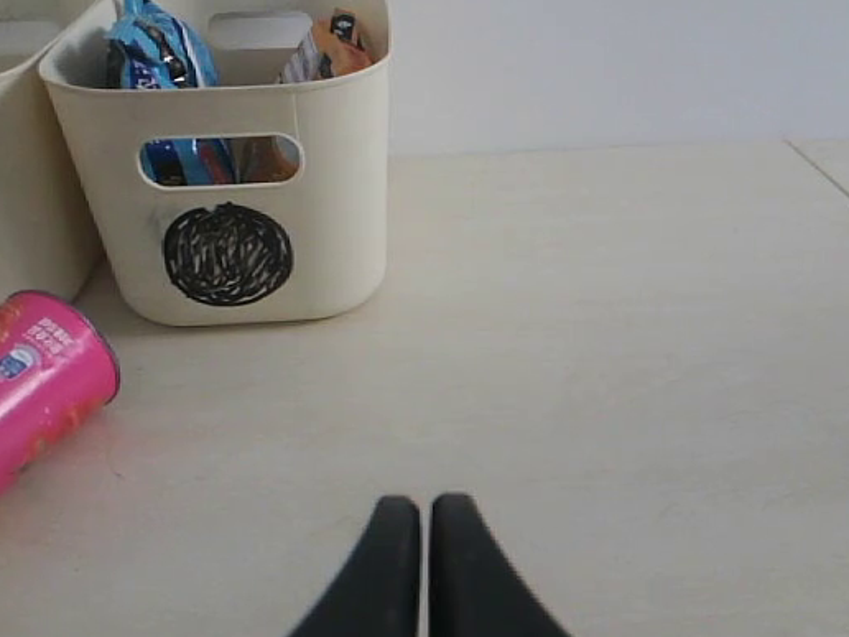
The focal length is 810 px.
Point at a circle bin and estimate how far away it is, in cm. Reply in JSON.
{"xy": [326, 213], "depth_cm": 43.1}
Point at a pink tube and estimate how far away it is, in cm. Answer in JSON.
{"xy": [22, 376], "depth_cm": 34.8}
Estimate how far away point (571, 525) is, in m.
0.348
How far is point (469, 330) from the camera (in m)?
0.469
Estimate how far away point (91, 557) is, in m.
0.338
